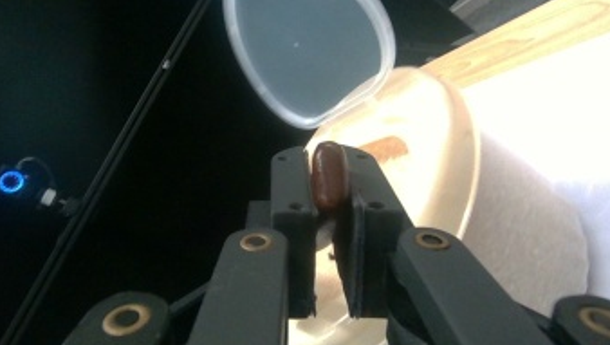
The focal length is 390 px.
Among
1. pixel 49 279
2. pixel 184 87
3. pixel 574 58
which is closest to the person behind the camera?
pixel 574 58

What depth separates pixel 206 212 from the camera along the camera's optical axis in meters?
1.252

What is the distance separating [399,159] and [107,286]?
3.640 feet

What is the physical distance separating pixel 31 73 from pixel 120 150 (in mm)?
323

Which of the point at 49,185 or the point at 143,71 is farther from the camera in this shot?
the point at 143,71

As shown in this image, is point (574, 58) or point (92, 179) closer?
point (574, 58)

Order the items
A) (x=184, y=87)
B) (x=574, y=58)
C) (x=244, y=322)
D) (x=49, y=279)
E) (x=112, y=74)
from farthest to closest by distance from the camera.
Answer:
1. (x=184, y=87)
2. (x=112, y=74)
3. (x=49, y=279)
4. (x=574, y=58)
5. (x=244, y=322)

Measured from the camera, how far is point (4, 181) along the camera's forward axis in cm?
101.1

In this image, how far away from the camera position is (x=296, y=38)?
0.274 metres

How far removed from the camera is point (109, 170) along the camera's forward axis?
113.3 centimetres

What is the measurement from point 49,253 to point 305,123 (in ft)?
3.415

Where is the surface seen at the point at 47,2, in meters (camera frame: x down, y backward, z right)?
(-0.500, -1.088, -0.757)

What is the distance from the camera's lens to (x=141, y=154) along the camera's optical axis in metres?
1.181

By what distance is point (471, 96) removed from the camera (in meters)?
0.436

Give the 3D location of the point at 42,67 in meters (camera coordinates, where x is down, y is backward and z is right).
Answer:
(-0.302, -1.072, -0.757)

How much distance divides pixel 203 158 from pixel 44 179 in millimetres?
455

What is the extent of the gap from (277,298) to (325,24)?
0.707 feet

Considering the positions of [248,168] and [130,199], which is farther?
[248,168]

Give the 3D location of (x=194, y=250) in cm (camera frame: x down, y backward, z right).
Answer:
(24.4, -122.2, -34.9)

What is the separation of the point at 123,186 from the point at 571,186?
1131 millimetres

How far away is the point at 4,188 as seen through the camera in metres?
1.010

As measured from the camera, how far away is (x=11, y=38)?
1.035 meters

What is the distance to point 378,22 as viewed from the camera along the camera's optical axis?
0.209 m
